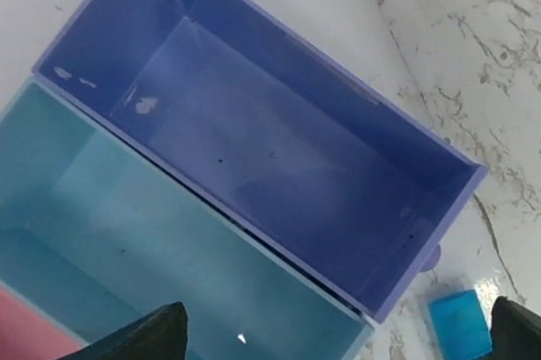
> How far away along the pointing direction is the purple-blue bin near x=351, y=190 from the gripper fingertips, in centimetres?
About 11.9 cm along the axis.
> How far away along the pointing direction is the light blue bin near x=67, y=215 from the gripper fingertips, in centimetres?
About 10.9 cm along the axis.
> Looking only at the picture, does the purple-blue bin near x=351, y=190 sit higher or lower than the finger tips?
In the picture, the purple-blue bin near x=351, y=190 appears higher than the finger tips.
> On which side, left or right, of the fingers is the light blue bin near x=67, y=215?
For the light blue bin near x=67, y=215, it's left.
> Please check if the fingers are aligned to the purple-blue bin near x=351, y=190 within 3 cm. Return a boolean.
false
